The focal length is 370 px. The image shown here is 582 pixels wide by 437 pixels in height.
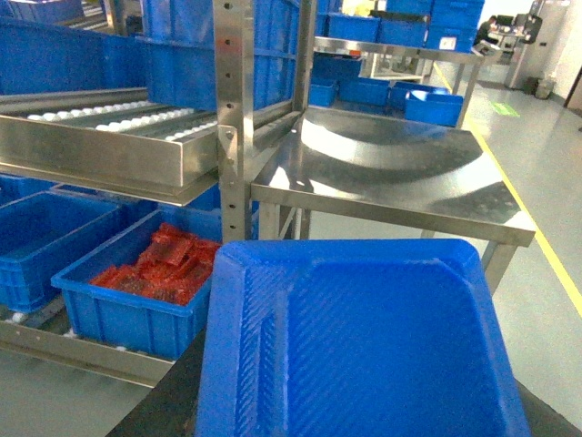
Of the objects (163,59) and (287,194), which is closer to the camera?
(287,194)

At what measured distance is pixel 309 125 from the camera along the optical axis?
1.108 meters

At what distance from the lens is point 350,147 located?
97.6 cm

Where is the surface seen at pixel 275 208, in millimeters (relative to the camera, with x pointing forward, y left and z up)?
(771, 49, 39)

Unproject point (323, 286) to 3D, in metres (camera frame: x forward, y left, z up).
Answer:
(0.076, -0.005, -0.012)

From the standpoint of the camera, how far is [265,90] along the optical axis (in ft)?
3.507

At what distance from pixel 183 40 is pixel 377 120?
2.075 ft

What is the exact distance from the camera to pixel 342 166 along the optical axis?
0.866 meters

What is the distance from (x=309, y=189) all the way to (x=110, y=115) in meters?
0.555

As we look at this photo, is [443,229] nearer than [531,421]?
No

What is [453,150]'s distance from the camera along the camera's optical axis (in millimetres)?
1014

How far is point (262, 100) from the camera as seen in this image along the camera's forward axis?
1.063 m

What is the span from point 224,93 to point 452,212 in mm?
472

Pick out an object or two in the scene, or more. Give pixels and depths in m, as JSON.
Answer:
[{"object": "shiny steel rack", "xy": [232, 109], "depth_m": 0.626}]

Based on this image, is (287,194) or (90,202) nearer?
(287,194)

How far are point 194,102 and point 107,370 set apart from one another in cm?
73.4

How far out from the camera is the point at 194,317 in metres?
0.833

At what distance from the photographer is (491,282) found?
741 millimetres
